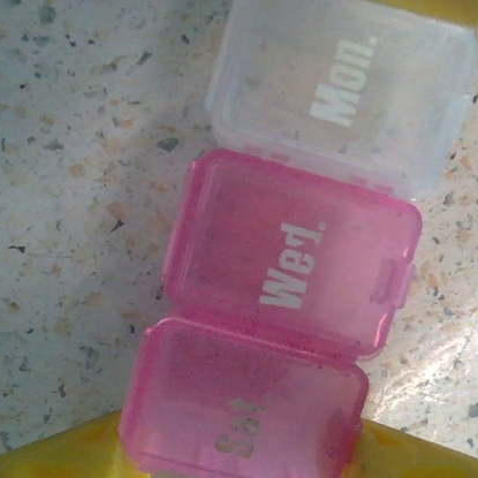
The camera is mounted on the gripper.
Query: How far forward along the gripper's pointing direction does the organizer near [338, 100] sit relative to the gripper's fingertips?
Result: About 1.1cm, forward only.
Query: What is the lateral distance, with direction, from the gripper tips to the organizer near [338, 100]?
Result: Roughly 1.6cm right.
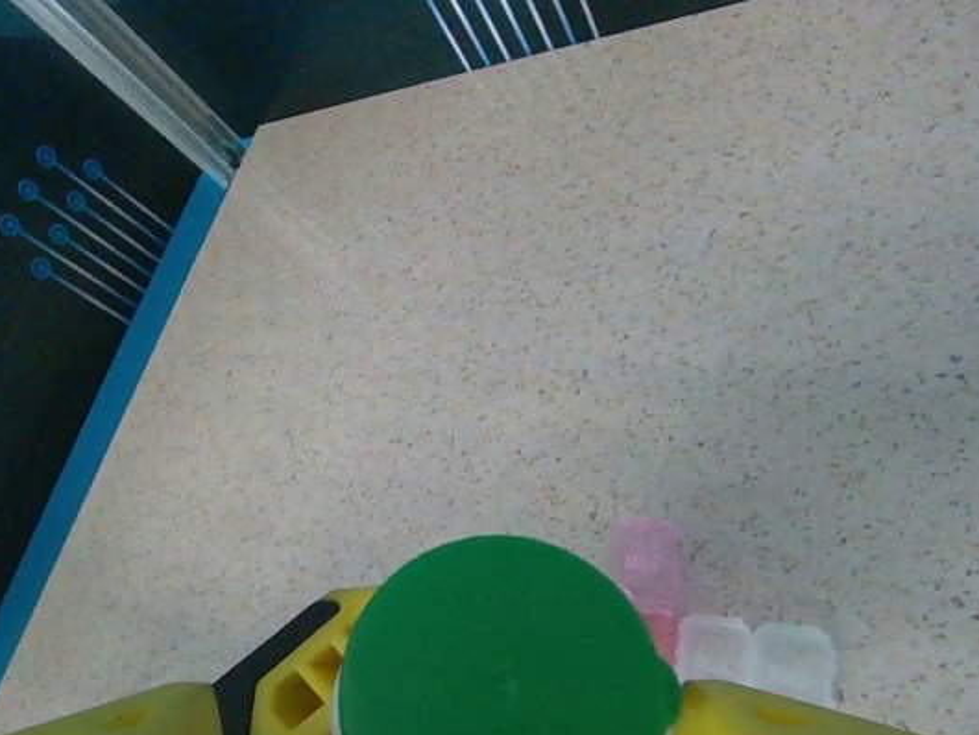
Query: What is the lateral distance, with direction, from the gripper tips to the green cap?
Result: Roughly 0.7cm right.
